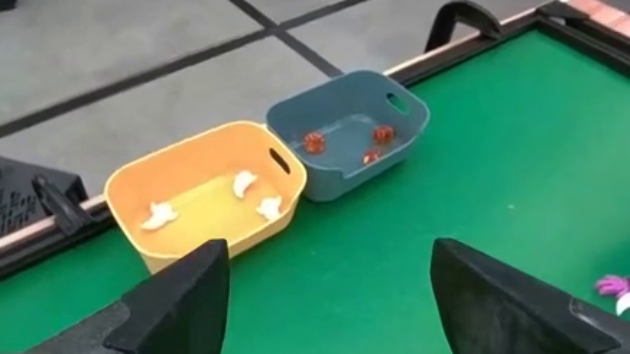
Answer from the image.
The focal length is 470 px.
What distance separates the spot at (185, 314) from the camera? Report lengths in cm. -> 7.2 cm
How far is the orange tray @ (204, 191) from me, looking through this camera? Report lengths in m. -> 0.444 m
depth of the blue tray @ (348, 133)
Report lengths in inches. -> 20.6 in
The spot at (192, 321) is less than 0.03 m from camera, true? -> No
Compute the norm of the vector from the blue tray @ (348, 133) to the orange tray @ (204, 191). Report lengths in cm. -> 17.4 cm
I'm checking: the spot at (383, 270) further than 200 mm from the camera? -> Yes
